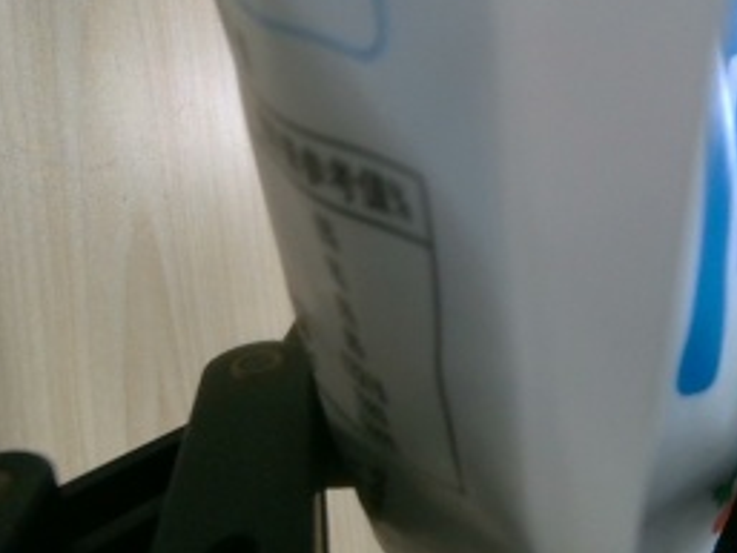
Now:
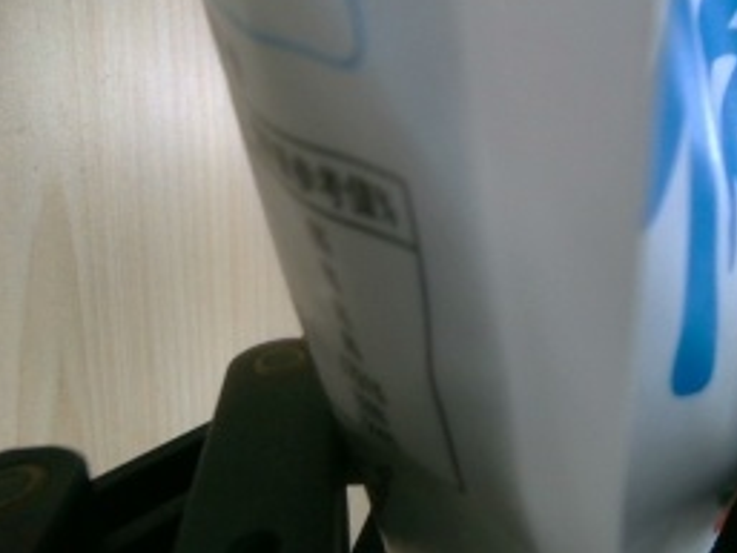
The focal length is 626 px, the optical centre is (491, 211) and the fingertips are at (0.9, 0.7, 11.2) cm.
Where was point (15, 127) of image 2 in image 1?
[104, 162]
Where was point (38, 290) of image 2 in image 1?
[136, 313]
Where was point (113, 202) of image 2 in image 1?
[195, 224]
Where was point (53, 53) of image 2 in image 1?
[132, 89]
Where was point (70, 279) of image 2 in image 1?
[162, 301]
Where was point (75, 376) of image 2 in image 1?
[175, 392]
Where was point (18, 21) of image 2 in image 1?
[100, 63]
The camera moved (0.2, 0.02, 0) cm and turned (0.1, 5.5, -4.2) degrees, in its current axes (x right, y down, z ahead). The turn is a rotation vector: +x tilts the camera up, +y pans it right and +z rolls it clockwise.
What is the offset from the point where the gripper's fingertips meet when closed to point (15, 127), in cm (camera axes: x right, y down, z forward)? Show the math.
Same point in image 1: (104, 162)
Lens distortion: small
Without the rotation = (104, 162) rotated by (-0.1, -5.5, 4.2) degrees = (21, 127)
Parallax in x = 21 - 15 = 6 px, too small to triangulate
Depth by eye ~ 15.4 cm
Right of the camera = (x - centre x) * depth / focal length = (15 - 491) * 15.4 / 626 = -11.7 cm
Down from the camera = (y - centre y) * depth / focal length = (127 - 211) * 15.4 / 626 = -2.1 cm
From the fingertips = (right, down, depth) - fingertips = (-11.7, -2.1, 15.4) - (0.9, 0.7, 11.2) = (-12.6, -2.8, 4.2) cm
Between the fingers? no
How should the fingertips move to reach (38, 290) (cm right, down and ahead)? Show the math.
Same point in image 1: (136, 313)
Lens distortion: small
Without the rotation = (136, 313) rotated by (-0.1, -5.5, 4.2) degrees = (44, 290)
Parallax in x = 44 - 38 = 6 px, too small to triangulate
Depth by eye ~ 16.2 cm
Right of the camera ~ -11.9 cm
Down from the camera ~ 2.1 cm
From the fingertips = (right, down, depth) - fingertips = (-11.9, 2.1, 16.2) - (0.9, 0.7, 11.2) = (-12.8, 1.4, 5.0) cm
Between the fingers? no
